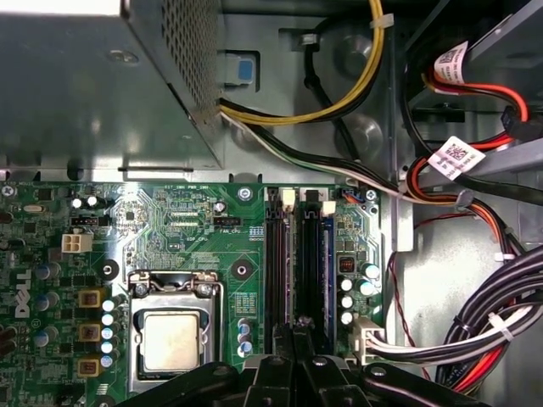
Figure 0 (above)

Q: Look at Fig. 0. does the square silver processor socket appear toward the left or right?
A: left
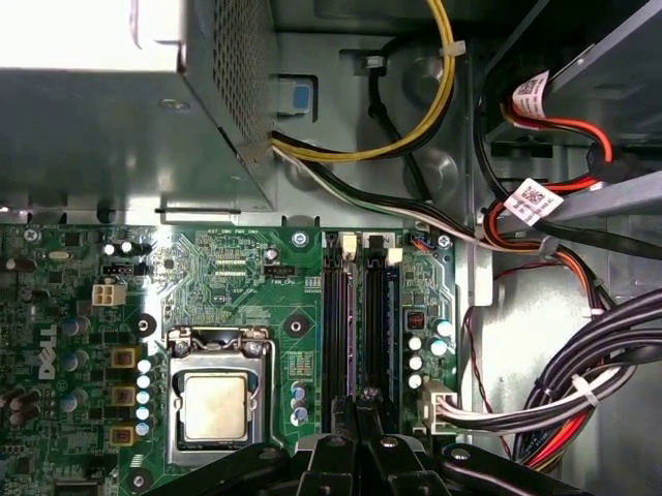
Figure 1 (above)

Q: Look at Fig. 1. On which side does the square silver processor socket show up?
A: left
